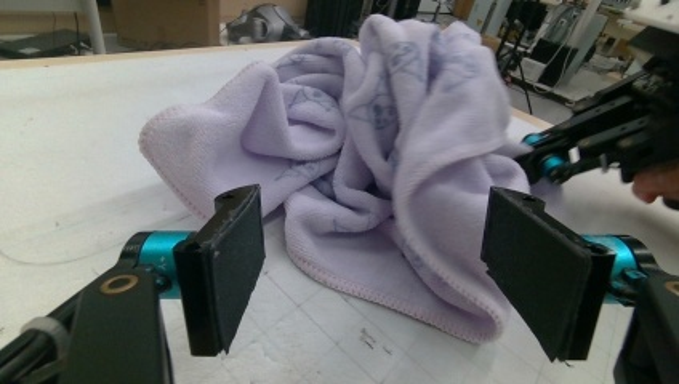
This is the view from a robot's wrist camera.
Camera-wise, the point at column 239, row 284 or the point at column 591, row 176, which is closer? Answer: point at column 239, row 284
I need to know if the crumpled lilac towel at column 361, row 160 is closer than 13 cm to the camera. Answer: no
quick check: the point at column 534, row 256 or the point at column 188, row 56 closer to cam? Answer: point at column 534, row 256
